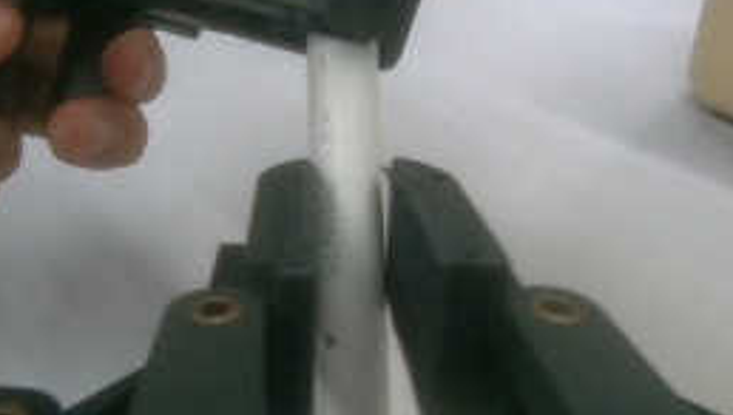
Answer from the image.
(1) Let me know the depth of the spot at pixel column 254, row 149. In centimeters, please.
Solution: It's 27.7 cm away.
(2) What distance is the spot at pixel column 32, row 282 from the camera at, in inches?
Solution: Roughly 9.0 in from the viewpoint.
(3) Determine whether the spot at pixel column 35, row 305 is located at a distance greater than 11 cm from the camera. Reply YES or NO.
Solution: YES
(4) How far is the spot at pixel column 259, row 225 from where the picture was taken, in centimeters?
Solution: That's 7.9 cm.
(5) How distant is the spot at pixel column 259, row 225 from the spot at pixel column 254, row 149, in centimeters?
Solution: ~20.4 cm
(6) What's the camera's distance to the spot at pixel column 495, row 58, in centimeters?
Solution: Approximately 31.3 cm.
